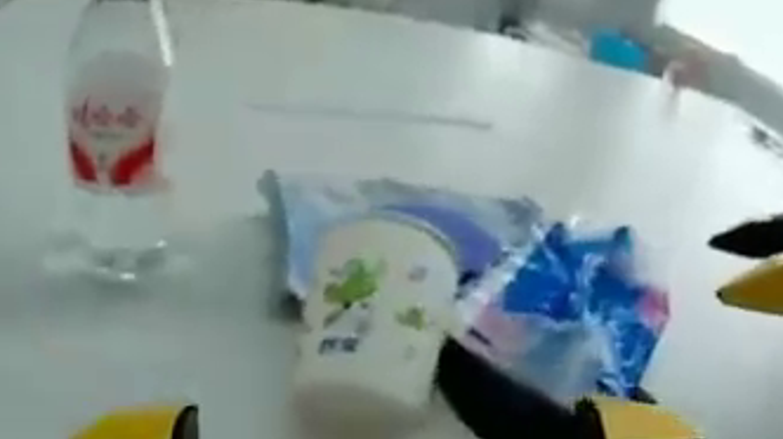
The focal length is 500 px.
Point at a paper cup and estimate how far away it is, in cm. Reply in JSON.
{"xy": [383, 284], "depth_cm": 19.8}
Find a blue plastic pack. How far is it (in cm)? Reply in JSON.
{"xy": [567, 315], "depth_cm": 21.0}
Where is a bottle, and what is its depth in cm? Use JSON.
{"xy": [121, 43], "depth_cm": 18.8}
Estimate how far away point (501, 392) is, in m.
0.22
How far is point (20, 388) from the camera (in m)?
0.17
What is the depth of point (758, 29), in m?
1.84
